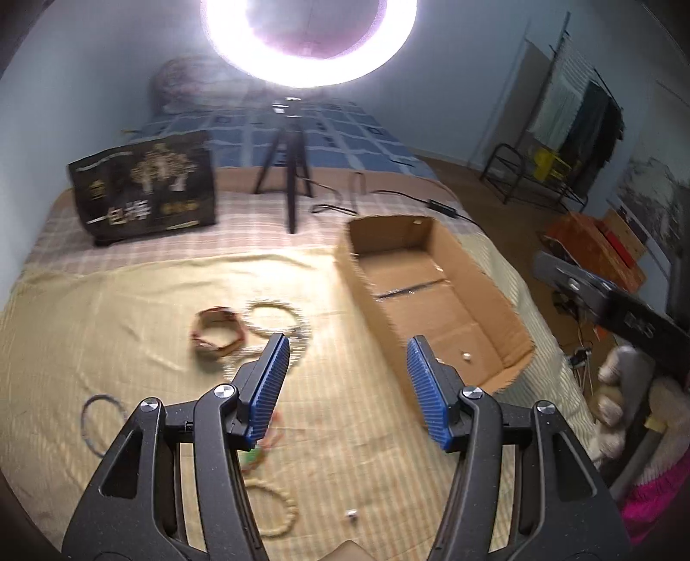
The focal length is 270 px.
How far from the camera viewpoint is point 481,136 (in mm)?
1769

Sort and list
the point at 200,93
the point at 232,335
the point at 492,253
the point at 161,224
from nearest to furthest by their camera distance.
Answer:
the point at 232,335, the point at 161,224, the point at 492,253, the point at 200,93

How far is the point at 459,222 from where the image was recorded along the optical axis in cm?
53.8

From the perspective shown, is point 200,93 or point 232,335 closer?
point 232,335

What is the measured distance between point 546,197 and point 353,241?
9.676 feet

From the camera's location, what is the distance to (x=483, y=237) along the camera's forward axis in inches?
19.93

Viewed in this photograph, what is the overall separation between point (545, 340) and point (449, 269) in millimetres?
230

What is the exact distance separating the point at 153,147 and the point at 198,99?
2.642ft

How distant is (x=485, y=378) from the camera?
0.283 metres

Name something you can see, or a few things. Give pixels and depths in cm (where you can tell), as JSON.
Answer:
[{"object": "pearl rope necklace", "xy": [276, 319]}, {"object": "beaded bracelet", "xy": [276, 509]}, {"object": "thin ring bangle", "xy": [101, 421]}, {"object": "tripod", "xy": [289, 173], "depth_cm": 37.0}, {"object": "small stud", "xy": [352, 515]}, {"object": "coloured band", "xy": [263, 445]}]

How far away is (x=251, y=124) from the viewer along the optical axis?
2.475 ft

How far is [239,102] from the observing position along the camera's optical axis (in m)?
0.850

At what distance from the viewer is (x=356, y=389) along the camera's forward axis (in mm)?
255

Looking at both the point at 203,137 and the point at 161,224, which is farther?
the point at 161,224

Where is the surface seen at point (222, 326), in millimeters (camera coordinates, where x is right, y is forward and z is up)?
(-135, 267, -60)

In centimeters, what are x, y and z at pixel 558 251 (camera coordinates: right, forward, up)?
(135.1, 128.6, 13.2)

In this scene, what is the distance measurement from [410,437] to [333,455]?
0.265ft

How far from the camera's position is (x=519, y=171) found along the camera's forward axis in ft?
4.758
